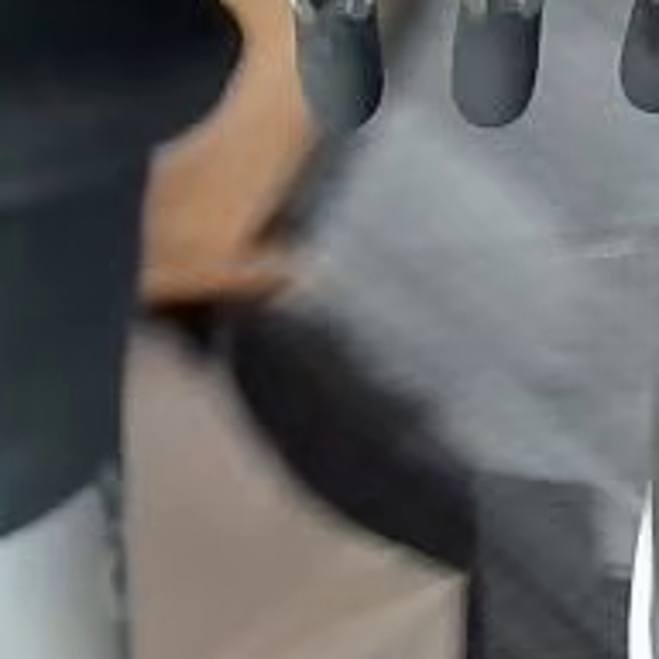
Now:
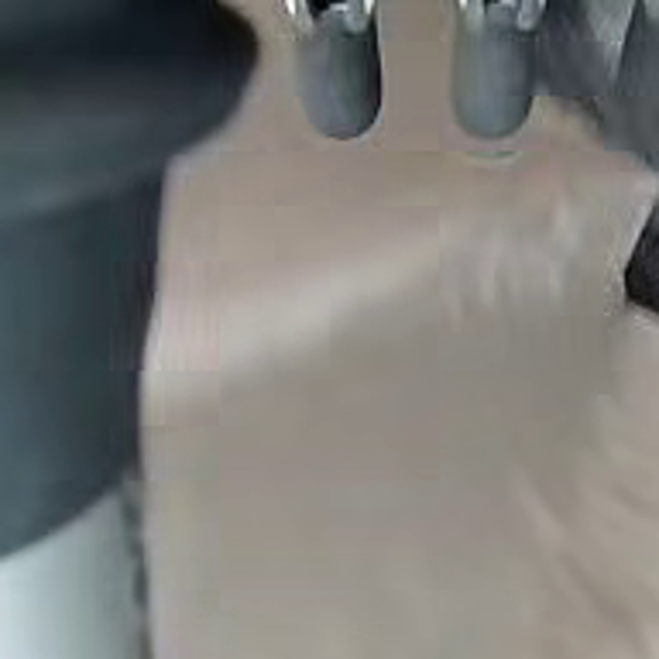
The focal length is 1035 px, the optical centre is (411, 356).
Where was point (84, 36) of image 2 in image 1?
on the gripper
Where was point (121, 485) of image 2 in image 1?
on the gripper
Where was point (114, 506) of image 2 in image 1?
on the gripper
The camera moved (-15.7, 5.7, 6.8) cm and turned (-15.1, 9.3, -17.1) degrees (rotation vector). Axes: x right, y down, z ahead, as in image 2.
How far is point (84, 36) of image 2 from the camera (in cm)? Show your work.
Same point in image 1: it moves with the camera, so can't triangulate
Depth ≈ 5.2 cm
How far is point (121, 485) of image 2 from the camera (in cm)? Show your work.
Same point in image 1: it moves with the camera, so can't triangulate
Depth ≈ 7.0 cm
